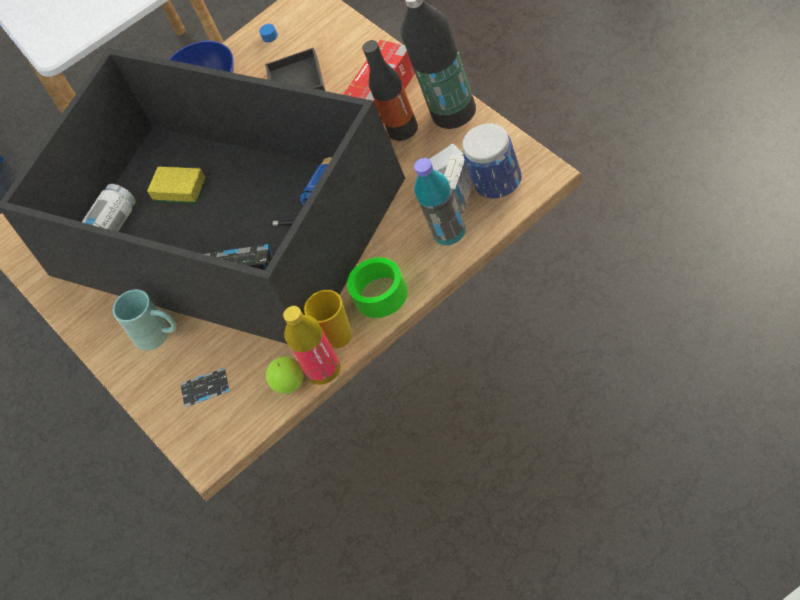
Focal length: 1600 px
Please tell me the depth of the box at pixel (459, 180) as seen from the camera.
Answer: 9.4 feet
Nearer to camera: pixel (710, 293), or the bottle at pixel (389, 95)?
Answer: The bottle at pixel (389, 95)
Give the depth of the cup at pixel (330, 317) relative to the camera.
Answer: 9.2 feet
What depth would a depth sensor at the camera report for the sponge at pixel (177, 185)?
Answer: 10.2 feet
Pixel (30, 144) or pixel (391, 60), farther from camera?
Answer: Pixel (30, 144)
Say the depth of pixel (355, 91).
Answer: 10.1 feet
